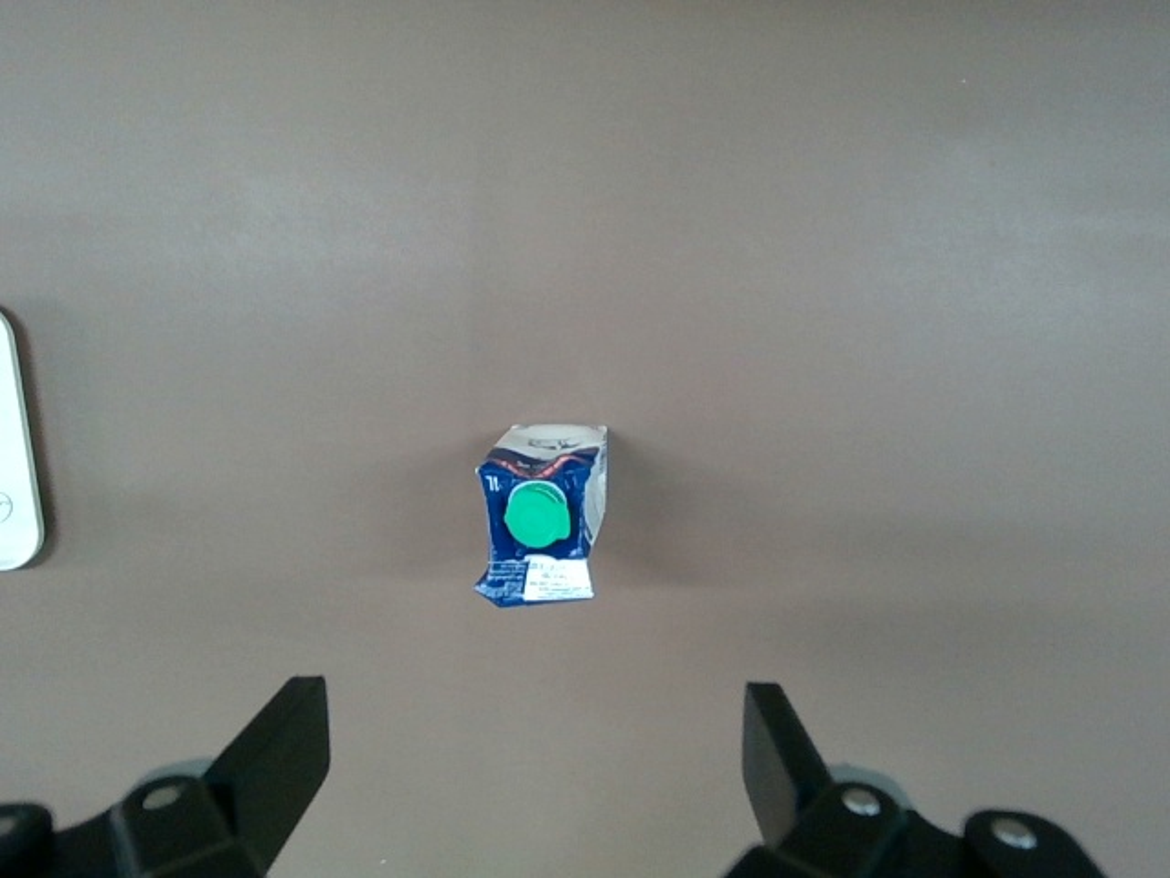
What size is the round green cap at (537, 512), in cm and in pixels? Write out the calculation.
Actual size: about 3.5 cm
Edges: (537, 480), (537, 547)
Size in the image = 547 - 480 = 67 px
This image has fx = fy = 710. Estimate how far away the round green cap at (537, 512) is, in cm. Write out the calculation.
Distance from the camera = focal length * actual size / size in the image = 710 * 3.5 / 67 = 37.1 cm
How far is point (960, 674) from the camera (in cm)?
57.2
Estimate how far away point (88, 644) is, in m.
0.59
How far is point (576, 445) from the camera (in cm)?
47.3
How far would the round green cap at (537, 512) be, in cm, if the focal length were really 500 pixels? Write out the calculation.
Distance from the camera = focal length * actual size / size in the image = 500 * 3.5 / 67 = 26.1 cm
